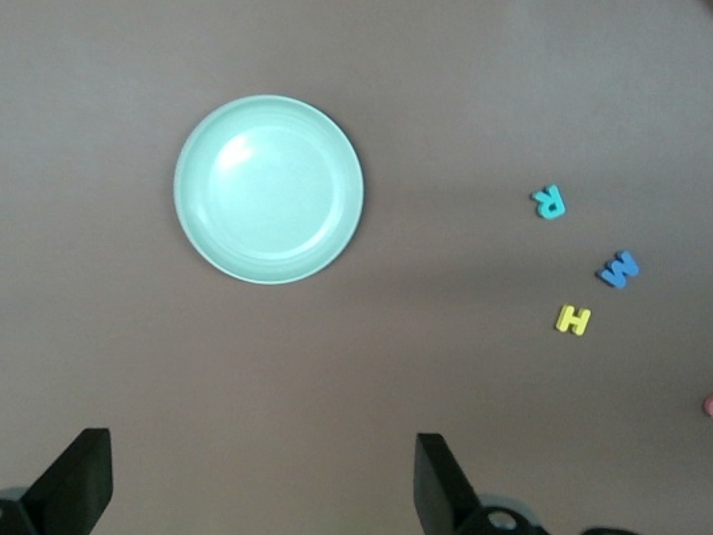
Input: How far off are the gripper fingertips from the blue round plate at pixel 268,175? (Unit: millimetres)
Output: I estimate 432 mm.
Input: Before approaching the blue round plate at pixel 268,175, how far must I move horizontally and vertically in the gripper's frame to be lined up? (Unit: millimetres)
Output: Shift 22 mm left and 124 mm up.
